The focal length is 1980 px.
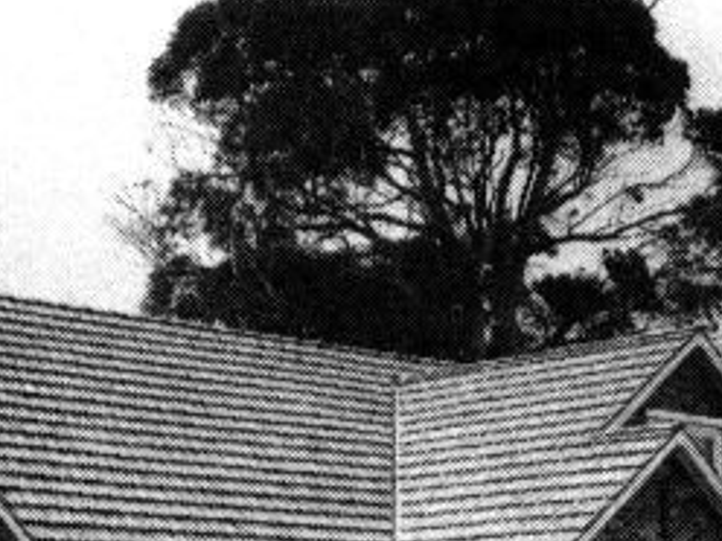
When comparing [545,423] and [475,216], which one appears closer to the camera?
[545,423]

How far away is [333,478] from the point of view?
26.5 metres

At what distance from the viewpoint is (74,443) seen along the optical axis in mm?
23773

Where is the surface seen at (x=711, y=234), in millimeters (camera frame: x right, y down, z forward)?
(7832, -806, 44392)

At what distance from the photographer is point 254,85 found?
140ft

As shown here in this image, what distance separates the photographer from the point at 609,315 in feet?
143

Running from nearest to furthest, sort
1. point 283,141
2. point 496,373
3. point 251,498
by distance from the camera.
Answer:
point 251,498
point 496,373
point 283,141

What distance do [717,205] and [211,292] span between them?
11.5m

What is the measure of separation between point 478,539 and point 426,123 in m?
19.6

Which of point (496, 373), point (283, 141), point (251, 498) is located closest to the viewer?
point (251, 498)

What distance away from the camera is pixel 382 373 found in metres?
30.9

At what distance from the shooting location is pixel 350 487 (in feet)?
86.8

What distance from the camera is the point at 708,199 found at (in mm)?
44658

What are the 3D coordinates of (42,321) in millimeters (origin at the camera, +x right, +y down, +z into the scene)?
(-4288, 686, 26622)

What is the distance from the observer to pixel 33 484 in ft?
73.7

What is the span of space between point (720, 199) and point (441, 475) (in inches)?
771

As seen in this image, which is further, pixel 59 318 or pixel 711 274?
pixel 711 274

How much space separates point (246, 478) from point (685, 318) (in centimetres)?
2106

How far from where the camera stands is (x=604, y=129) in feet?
144

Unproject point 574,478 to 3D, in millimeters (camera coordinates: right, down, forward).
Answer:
(2691, 2616, 24811)

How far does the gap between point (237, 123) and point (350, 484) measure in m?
17.6

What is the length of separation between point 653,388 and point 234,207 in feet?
59.3

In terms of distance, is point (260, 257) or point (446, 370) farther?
point (260, 257)
